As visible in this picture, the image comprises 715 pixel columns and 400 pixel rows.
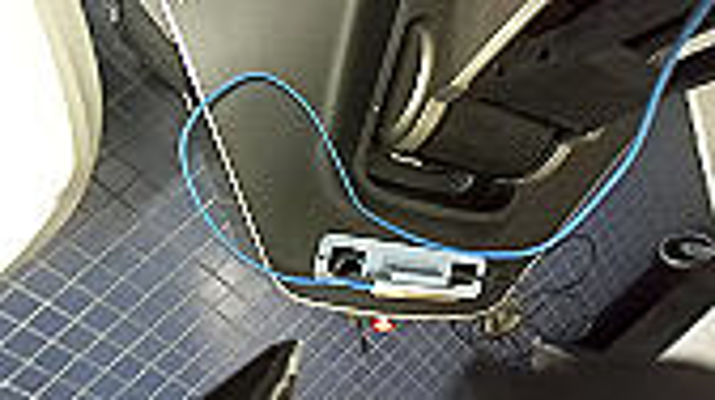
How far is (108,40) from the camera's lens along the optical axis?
0.56 m

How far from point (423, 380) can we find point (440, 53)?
36.01 inches

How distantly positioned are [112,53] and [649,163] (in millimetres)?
1302

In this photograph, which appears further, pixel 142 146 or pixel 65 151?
pixel 142 146

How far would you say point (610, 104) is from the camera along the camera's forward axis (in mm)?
295

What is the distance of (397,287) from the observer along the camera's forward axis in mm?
403

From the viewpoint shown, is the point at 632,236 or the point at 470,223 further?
the point at 632,236

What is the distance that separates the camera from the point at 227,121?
345 mm

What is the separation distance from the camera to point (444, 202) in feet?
1.44

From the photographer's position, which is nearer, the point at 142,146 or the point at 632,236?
the point at 142,146

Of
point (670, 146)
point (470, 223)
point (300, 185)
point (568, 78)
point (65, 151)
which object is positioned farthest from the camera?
point (670, 146)

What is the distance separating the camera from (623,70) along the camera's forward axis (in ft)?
0.83

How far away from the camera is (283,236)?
38.3 cm

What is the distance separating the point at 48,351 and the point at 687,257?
5.269ft

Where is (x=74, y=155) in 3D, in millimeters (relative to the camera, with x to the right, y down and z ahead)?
(-155, -31, 213)

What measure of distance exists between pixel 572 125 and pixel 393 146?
159 mm

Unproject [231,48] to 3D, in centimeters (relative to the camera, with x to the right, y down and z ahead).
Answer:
(-10.5, -14.2, 33.3)

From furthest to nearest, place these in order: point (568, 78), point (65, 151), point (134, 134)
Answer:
point (134, 134), point (568, 78), point (65, 151)

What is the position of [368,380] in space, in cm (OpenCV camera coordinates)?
(4.0, 41.7, 93.4)

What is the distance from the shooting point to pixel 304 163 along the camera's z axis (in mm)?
377

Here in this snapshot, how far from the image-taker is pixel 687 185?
1158mm

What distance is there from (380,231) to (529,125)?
181mm

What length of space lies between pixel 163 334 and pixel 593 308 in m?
1.20
